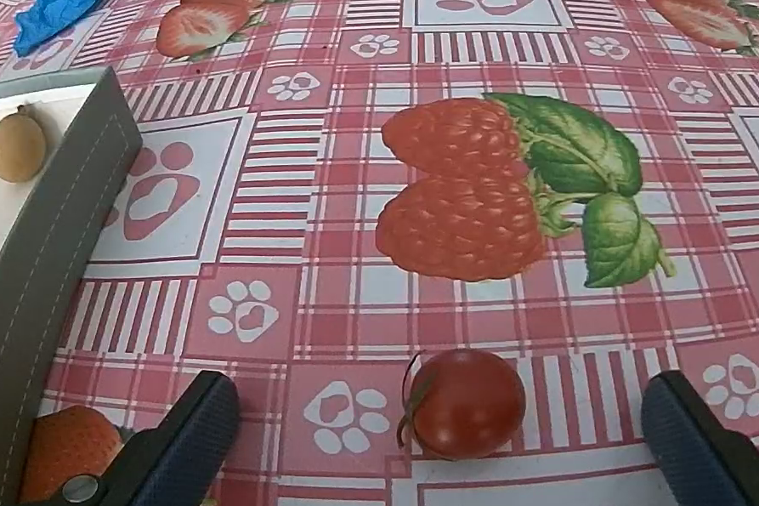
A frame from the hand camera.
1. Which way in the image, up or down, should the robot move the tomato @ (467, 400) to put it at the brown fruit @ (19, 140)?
Up.
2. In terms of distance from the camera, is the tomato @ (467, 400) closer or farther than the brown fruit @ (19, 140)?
Closer.
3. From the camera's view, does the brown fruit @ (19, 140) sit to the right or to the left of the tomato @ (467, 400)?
Left.
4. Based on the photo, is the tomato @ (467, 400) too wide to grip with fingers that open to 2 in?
No.
